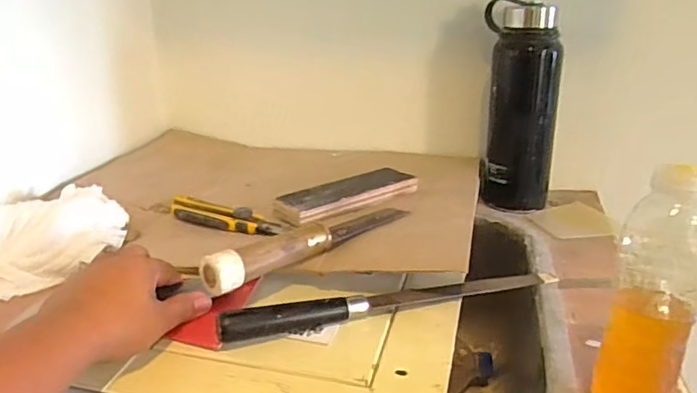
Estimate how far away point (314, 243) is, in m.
0.54
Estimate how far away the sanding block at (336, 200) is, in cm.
68.0
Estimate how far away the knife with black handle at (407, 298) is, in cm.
51.7
